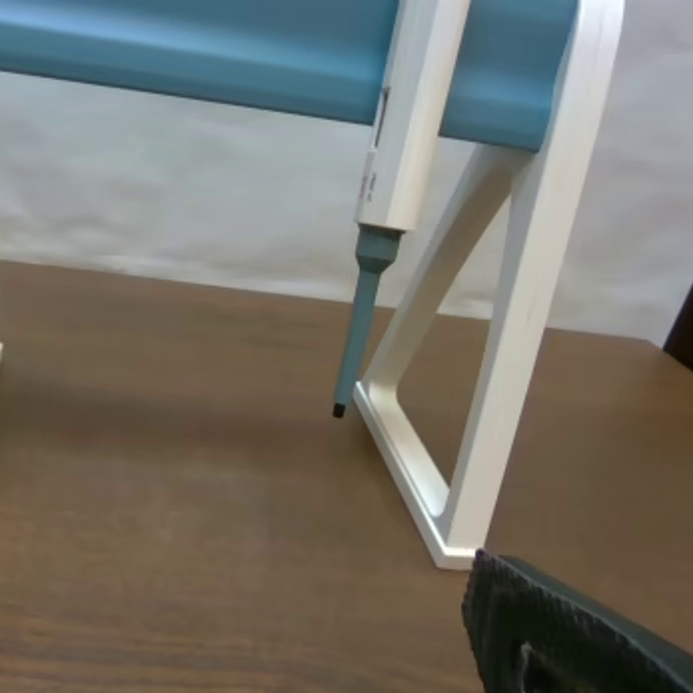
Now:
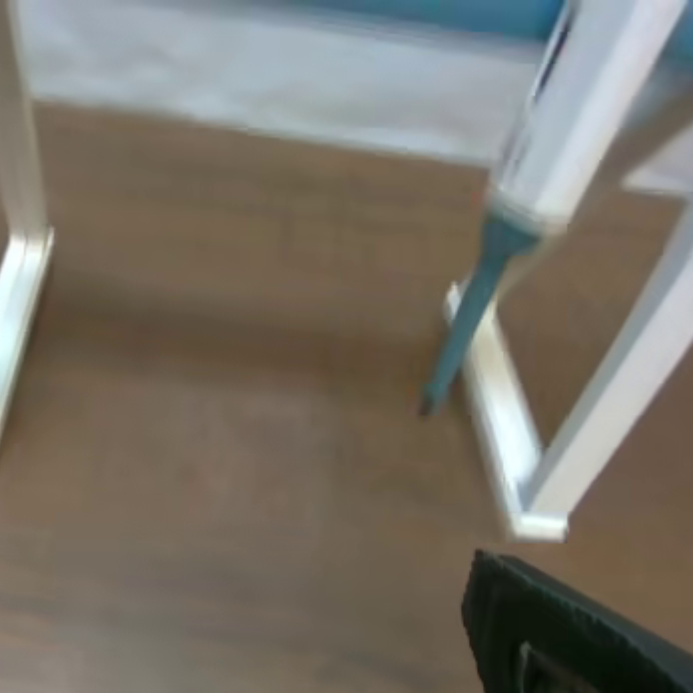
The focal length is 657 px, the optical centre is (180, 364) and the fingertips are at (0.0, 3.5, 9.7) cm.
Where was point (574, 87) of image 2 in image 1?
[398, 129]
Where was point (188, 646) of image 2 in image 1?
[142, 673]
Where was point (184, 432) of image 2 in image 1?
[127, 493]
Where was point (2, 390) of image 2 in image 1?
out of view
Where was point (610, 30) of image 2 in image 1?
[412, 85]
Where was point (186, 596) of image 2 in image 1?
[137, 628]
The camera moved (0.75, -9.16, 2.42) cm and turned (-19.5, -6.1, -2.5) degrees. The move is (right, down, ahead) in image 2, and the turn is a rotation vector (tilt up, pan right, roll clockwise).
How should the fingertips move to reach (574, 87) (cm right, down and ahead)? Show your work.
Same point in image 1: (398, 129)
Lens distortion: small
With the camera's turn undone = (398, 129) rotated by (19.5, 6.1, 2.5) degrees = (557, -178)
Parallax in y = -178 - 87 = -265 px
Pixels from centre = -178 - 364 = -542 px
Depth = (focal length × move down - pixels from centre × move ahead) / parallax = (657 × (-9.16) - (-542) × 2.42) / (-265) = (-6018.12 - (-1311.64)) / (-265) = -4706.48 / (-265) = 17.8 cm
Right of the camera ≈ 10.8 cm
Down from the camera ≈ -7.6 cm
Offset = (right, down, depth) - fingertips = (10.8, -7.6, 17.8) - (0.0, 3.5, 9.7) = (10.8, -11.1, 8.1) cm
Would closing now pinch that exact spot? no
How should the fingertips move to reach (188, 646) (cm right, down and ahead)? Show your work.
Same point in image 1: (142, 673)
Lens distortion: small
With the camera's turn undone = (142, 673) rotated by (19.5, 6.1, 2.5) degrees = (205, 429)
Parallax in y = 429 - 646 = -217 px
Pixels from centre = 429 - 364 = 65 px
Depth = (focal length × move down - pixels from centre × move ahead) / parallax = (657 × (-9.16) - 65 × 2.42) / (-217) = (-6018.12 - 157.3) / (-217) = -6175.42 / (-217) = 28.5 cm
Right of the camera = (x - centre x) × depth / focal length = (188 - 180) × 28.5 / 657 = 0.3 cm
Down from the camera = (y - centre y) × depth / focal length = (646 - 364) × 28.5 / 657 = 12.2 cm
Offset = (right, down, depth) - fingertips = (0.3, 12.2, 28.5) - (0.0, 3.5, 9.7) = (0.3, 8.7, 18.8) cm
Would closing now pinch that exact spot? no
